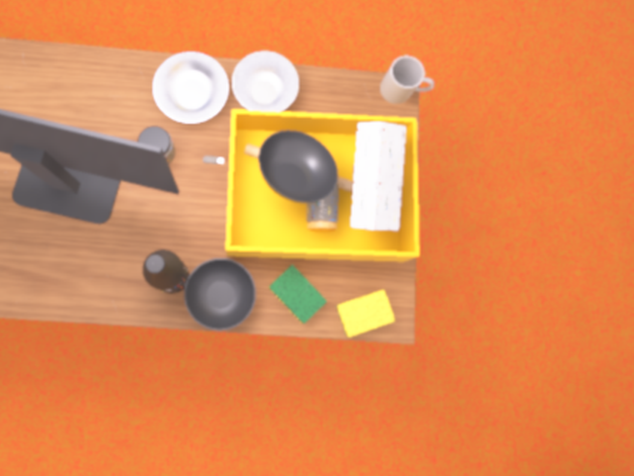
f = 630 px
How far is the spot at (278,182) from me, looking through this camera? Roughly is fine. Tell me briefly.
I'd say 1.3 m.
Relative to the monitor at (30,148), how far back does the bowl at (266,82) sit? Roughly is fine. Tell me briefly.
The bowl at (266,82) is 0.4 m farther back.
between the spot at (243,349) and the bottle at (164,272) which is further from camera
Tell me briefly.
The spot at (243,349), by depth.
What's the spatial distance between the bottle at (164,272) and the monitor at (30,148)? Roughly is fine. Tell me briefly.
Around 0.3 m.
